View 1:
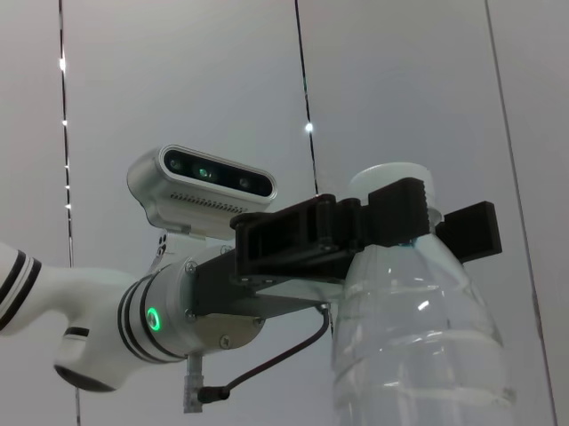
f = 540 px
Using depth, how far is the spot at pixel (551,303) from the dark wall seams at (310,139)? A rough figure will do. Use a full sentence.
The 3D distance between the spot at pixel (551,303) and the dark wall seams at (310,139) comes to 0.49 m.
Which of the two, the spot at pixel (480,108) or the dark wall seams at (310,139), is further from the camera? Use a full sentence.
In terms of distance to the camera, between the spot at pixel (480,108) and the dark wall seams at (310,139) the larger belongs to the dark wall seams at (310,139).
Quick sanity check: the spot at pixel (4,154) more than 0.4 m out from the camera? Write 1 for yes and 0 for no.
1
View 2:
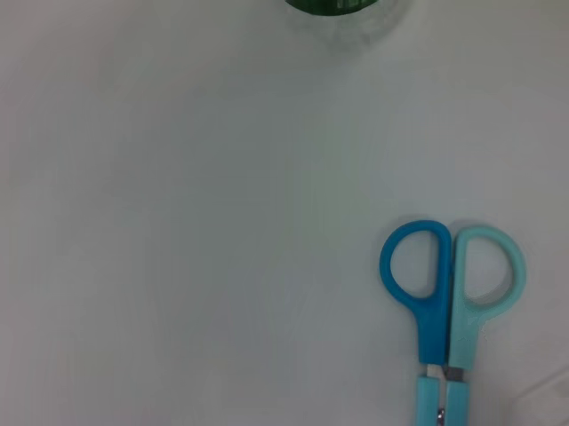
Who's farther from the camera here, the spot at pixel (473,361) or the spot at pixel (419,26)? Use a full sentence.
In terms of distance to the camera, between the spot at pixel (473,361) and the spot at pixel (419,26) the larger belongs to the spot at pixel (419,26).
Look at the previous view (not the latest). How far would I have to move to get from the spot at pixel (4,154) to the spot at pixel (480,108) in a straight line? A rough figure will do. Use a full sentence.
The spot at pixel (4,154) and the spot at pixel (480,108) sit about 0.62 m from each other.
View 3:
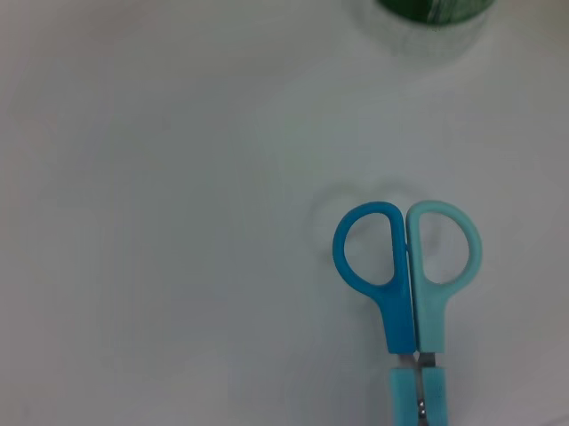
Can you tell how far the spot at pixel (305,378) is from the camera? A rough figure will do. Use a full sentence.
Along the camera's viewing axis, the spot at pixel (305,378) is 0.21 m out.
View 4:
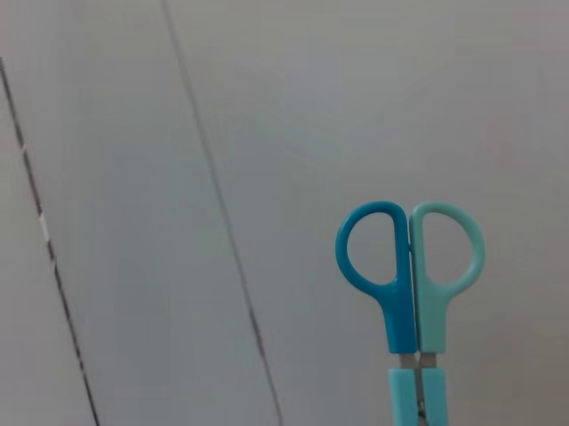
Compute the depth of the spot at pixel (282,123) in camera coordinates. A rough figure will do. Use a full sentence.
The spot at pixel (282,123) sits 0.44 m from the camera.
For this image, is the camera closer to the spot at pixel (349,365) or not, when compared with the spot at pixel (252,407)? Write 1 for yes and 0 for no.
1
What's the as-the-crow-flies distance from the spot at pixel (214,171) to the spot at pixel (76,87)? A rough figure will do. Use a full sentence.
The spot at pixel (214,171) and the spot at pixel (76,87) are 0.23 m apart.
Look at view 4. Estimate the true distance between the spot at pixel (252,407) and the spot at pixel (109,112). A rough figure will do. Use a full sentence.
A straight line from the spot at pixel (252,407) to the spot at pixel (109,112) would be 0.34 m long.
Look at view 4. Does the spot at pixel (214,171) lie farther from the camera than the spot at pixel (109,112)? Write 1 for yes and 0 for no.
0
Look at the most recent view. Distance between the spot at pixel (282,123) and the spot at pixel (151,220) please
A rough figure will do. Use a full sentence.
In the real scene, the spot at pixel (282,123) and the spot at pixel (151,220) are separated by 0.21 m, point to point.
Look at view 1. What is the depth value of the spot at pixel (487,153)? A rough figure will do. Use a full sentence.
In camera coordinates, the spot at pixel (487,153) has a depth of 0.59 m.
